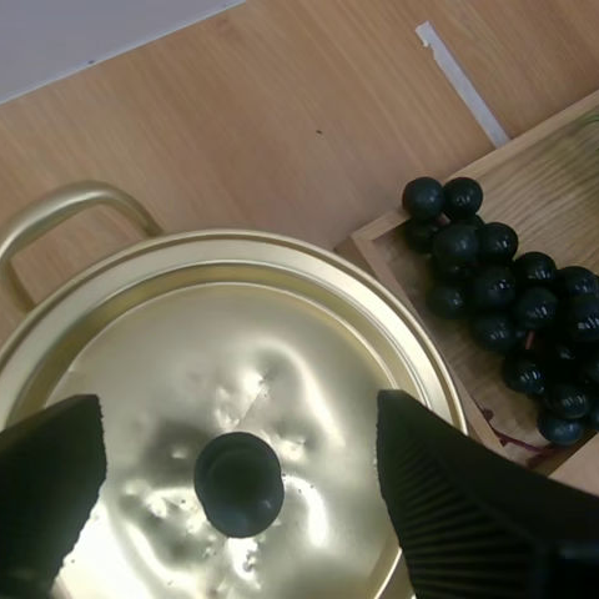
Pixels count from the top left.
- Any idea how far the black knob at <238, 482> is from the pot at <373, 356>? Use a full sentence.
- Between the black knob at <238, 482> and the pot at <373, 356>, the distance is 73mm.
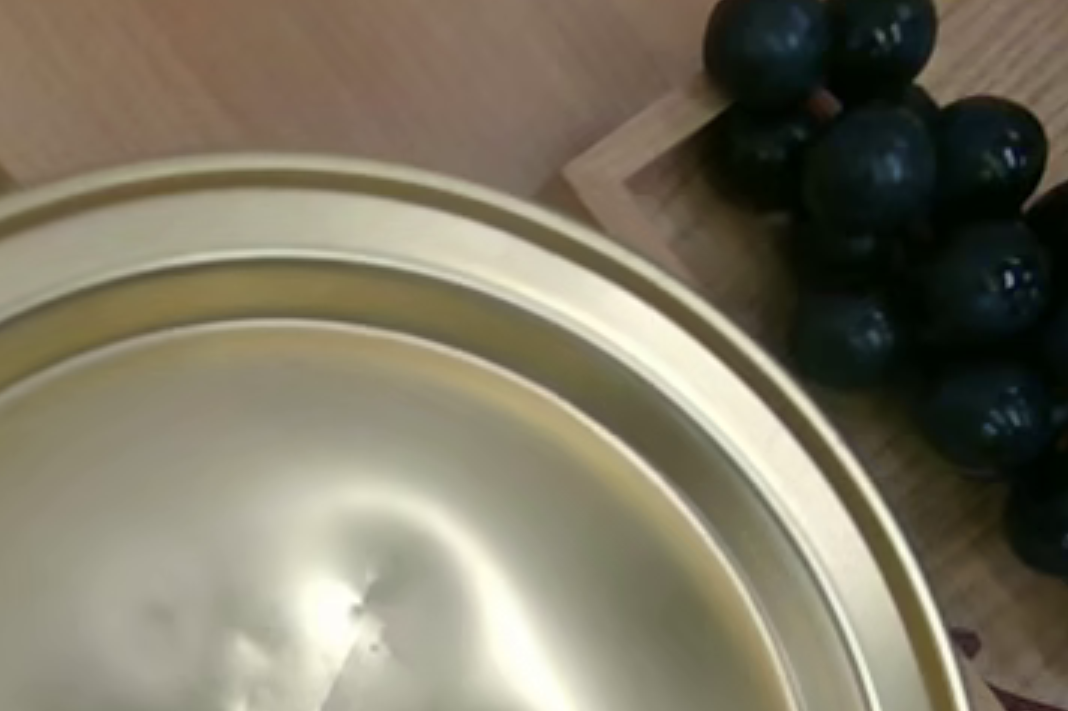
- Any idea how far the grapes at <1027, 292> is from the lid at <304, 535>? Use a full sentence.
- Between the grapes at <1027, 292> and the lid at <304, 535>, the distance is 128mm.
